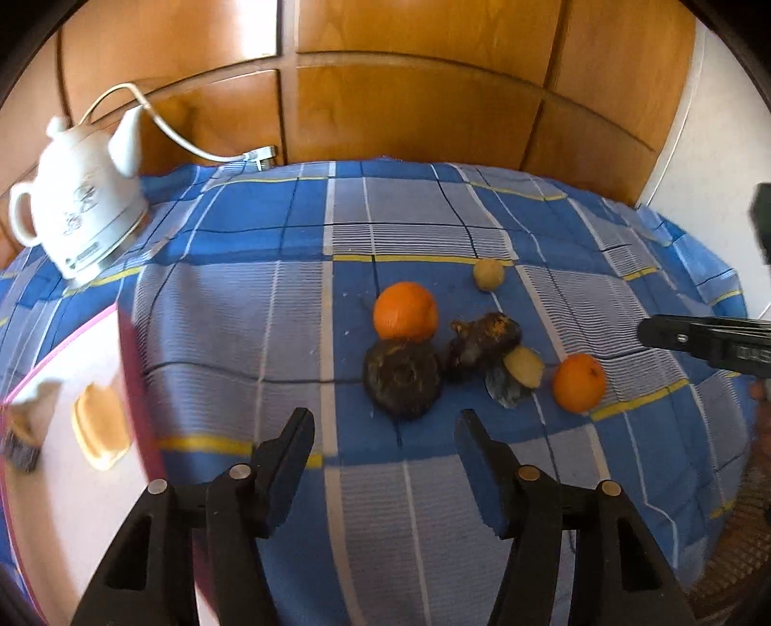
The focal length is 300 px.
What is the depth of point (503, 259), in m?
0.255
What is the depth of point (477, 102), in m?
0.319
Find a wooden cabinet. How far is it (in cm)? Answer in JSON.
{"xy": [410, 110], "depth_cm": 32.8}
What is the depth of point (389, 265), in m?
0.235
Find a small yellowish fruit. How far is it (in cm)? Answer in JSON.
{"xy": [489, 274], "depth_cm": 22.2}
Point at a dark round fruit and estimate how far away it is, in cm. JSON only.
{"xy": [402, 377], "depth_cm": 15.3}
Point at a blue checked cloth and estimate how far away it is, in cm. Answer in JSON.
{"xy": [290, 312], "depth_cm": 19.8}
